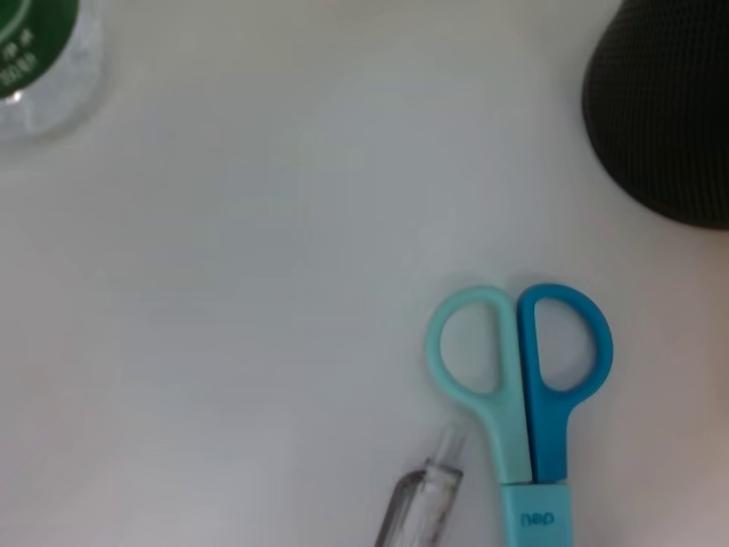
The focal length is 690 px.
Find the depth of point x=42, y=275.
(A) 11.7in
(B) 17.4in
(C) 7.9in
C

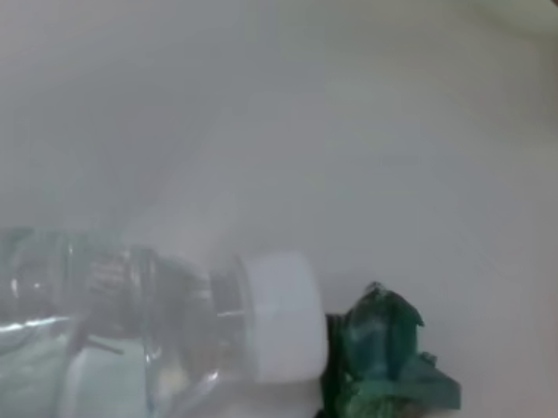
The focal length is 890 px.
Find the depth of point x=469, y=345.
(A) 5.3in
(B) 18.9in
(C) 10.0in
C

